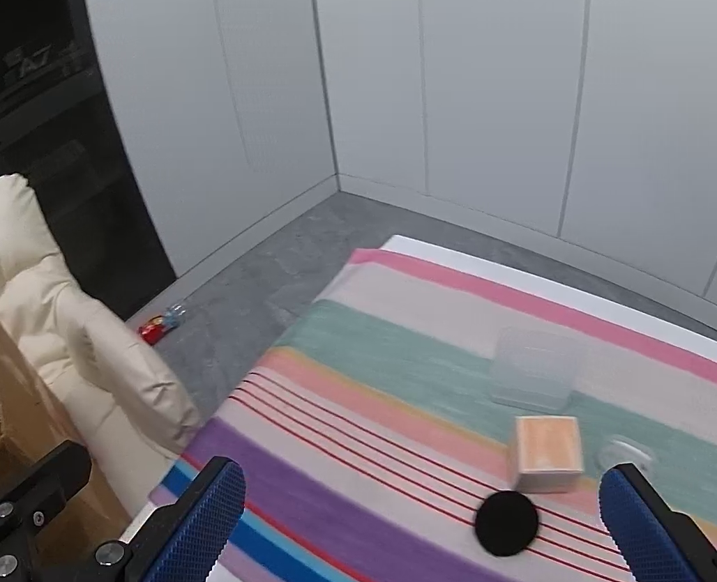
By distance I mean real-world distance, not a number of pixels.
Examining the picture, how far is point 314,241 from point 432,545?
4.123 ft

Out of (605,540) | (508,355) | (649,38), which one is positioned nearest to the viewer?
(605,540)

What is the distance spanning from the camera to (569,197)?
107.9cm

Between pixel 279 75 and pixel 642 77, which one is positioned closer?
pixel 642 77

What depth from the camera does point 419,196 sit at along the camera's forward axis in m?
1.47

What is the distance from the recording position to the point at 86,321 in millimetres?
447

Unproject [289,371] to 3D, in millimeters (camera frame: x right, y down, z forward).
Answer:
(-73, 83, 440)

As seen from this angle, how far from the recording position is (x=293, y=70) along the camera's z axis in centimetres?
131.6

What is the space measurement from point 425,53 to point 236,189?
28.52 inches

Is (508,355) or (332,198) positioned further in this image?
(332,198)

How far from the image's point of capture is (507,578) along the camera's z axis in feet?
0.82

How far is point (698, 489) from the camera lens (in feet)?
0.85

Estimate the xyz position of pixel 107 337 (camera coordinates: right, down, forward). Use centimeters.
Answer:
(-28.3, 4.3, 42.0)

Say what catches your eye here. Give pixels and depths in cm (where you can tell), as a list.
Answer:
- black disc (507, 521): 27.9 cm
- clear container (535, 367)
- wooden block (547, 453): 28.2 cm
- striped cloth (390, 527): 30.0 cm

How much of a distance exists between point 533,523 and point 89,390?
57.9 cm

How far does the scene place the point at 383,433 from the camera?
0.37 meters

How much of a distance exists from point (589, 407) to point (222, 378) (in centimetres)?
92.1

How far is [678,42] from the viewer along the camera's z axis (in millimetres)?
629
